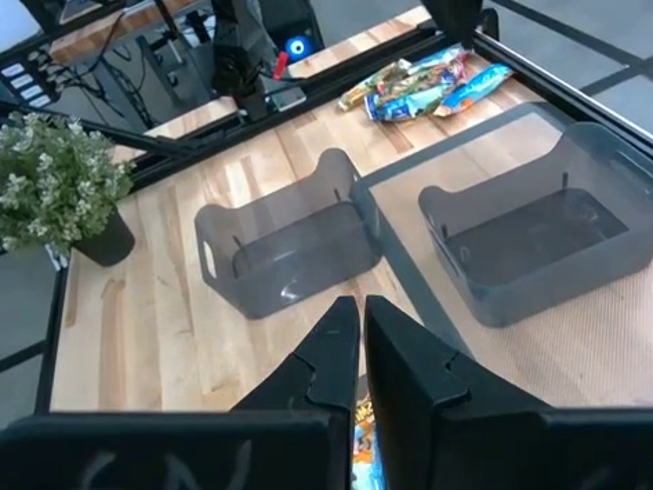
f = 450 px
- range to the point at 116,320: 58 centimetres
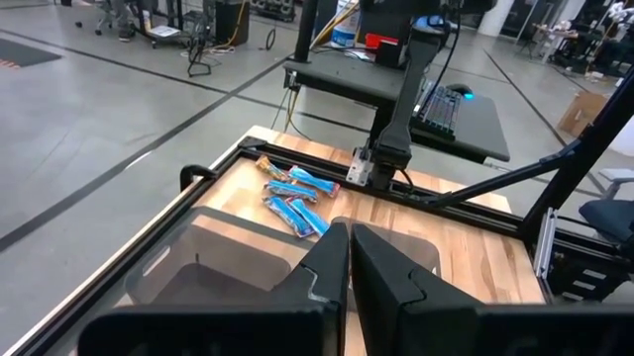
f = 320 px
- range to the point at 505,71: 517 centimetres
